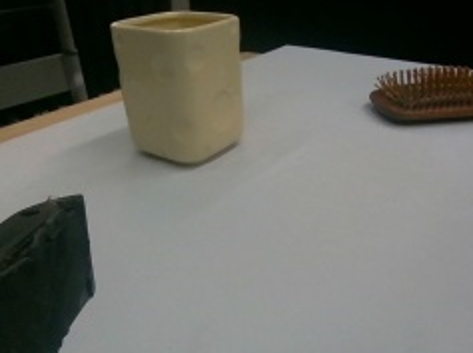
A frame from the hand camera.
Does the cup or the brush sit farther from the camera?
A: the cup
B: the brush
B
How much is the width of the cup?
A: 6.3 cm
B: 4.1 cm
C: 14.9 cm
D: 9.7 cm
D
